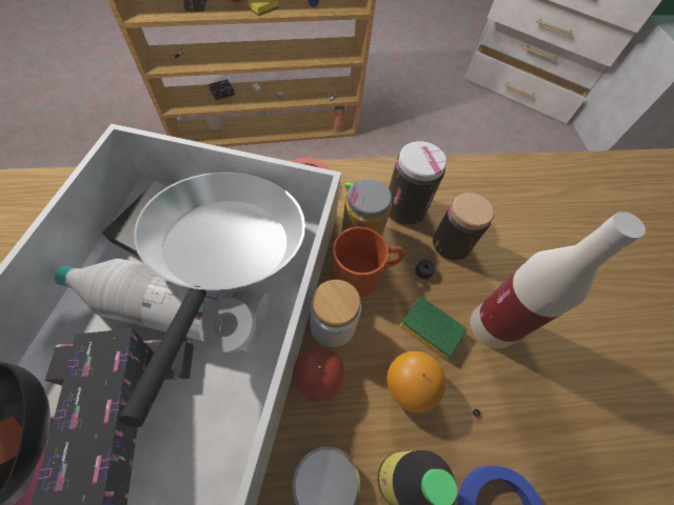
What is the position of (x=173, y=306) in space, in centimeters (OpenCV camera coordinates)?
(-22.5, 7.4, 50.2)

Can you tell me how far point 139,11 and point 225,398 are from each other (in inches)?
53.66

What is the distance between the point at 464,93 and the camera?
2047mm

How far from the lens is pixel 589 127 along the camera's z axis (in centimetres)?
185.8

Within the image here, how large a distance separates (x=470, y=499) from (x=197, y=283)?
1.501ft

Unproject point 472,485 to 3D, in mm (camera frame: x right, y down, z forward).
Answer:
(175, 301, 473)

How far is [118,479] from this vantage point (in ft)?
1.30

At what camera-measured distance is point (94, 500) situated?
0.36 metres

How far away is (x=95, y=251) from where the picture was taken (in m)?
0.63

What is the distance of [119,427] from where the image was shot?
40.8 cm

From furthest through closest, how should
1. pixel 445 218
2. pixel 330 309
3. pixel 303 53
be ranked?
pixel 303 53, pixel 445 218, pixel 330 309

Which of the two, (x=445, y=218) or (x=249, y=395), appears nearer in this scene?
(x=249, y=395)

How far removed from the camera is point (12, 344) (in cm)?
51.5

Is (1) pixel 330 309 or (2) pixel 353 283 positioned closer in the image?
(1) pixel 330 309

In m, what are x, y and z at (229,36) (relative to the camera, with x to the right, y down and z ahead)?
(-0.643, -1.290, 2.179)

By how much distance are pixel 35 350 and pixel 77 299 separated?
8.9 centimetres

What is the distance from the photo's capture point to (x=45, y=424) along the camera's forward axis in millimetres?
412

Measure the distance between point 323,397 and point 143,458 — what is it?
25.0 cm

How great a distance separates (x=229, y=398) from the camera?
1.726 feet

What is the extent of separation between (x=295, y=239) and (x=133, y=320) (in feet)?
0.84

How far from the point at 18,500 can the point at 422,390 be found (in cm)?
50.6

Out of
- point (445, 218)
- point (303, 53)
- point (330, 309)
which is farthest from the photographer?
point (303, 53)

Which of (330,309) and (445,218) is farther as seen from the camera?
(445,218)
